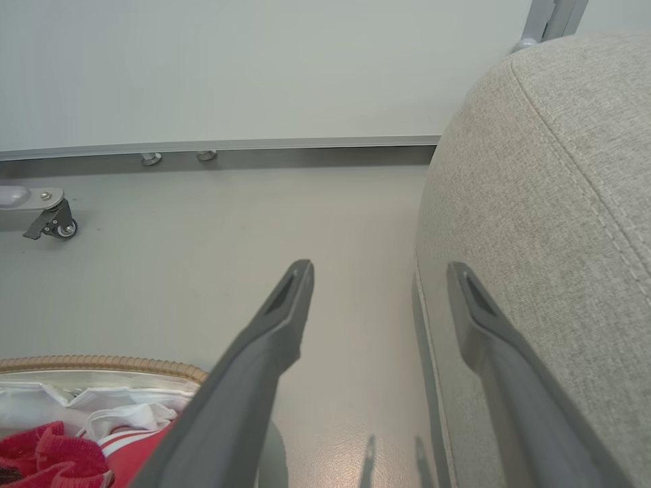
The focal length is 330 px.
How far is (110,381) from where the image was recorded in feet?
1.063

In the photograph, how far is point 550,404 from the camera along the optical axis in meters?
0.057

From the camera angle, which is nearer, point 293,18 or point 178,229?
point 293,18

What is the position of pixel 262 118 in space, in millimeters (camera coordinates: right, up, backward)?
(-105, 212, -579)

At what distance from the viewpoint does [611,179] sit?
0.132 meters

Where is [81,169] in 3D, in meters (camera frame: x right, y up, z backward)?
(-0.506, 0.155, -0.741)

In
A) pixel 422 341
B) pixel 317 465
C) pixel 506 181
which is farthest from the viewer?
pixel 422 341

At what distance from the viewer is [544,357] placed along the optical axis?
0.434ft

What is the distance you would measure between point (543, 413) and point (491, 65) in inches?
22.00

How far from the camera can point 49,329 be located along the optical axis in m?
0.513

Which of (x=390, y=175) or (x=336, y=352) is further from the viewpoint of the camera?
(x=390, y=175)

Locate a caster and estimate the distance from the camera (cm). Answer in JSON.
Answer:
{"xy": [56, 223], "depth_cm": 58.8}

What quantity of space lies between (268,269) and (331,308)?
0.404ft

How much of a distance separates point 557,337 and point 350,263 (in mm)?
397

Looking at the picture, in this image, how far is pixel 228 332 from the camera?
47.5 centimetres

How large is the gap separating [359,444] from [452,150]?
0.329 meters

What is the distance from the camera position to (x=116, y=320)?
508mm

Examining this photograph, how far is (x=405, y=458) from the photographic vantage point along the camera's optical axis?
355mm
